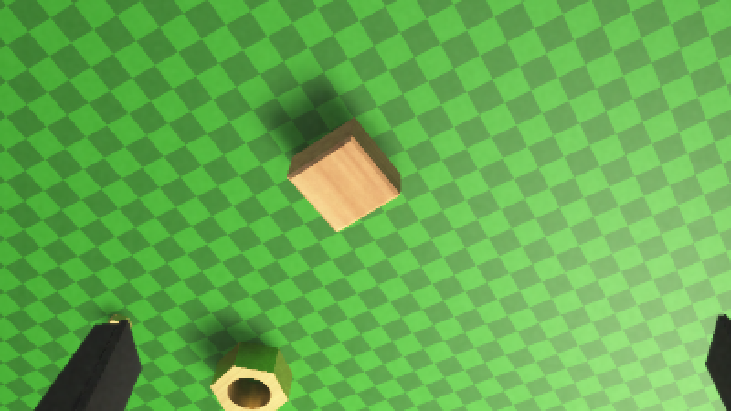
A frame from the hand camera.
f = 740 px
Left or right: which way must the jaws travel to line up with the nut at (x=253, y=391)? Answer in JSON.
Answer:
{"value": "left"}
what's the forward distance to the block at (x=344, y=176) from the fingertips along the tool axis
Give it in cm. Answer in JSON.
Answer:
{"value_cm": 14.3}
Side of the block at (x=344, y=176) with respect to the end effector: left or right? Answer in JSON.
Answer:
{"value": "left"}
